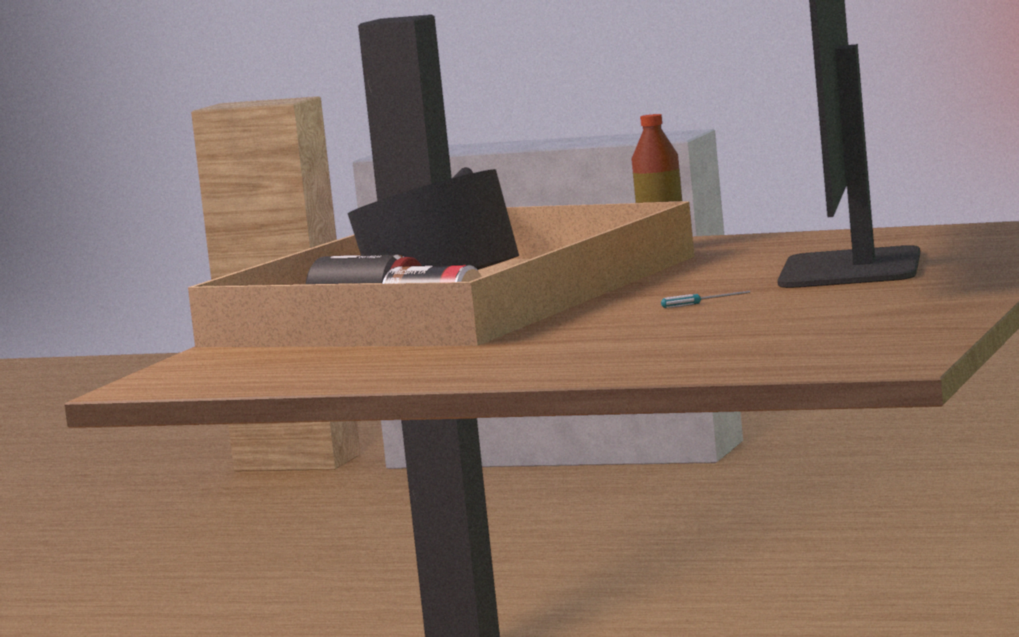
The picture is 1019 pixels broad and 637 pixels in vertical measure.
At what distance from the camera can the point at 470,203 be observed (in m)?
3.637

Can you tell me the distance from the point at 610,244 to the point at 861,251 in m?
0.317

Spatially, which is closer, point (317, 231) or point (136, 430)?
point (317, 231)

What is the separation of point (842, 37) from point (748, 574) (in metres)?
2.196

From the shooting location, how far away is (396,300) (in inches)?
134.11

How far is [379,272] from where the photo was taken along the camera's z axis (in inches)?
139.71

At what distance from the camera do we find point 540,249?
13.073 ft

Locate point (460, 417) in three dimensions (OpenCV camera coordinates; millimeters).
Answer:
(-52, 106, 3102)

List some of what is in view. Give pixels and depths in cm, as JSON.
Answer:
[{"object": "pot", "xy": [440, 223], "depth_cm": 362.0}]

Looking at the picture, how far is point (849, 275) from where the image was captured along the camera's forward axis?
3.535 m

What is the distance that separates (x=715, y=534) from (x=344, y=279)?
104.63 inches

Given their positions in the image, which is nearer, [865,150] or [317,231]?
[865,150]

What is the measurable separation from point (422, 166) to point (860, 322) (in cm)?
191.5

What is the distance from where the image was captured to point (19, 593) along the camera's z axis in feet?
20.372

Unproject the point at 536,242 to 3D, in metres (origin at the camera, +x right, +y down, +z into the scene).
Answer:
(0.038, -0.105, 3.986)

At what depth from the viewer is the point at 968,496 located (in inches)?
244.32

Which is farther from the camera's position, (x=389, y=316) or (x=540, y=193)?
(x=540, y=193)

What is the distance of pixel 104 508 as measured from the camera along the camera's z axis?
696.5 cm
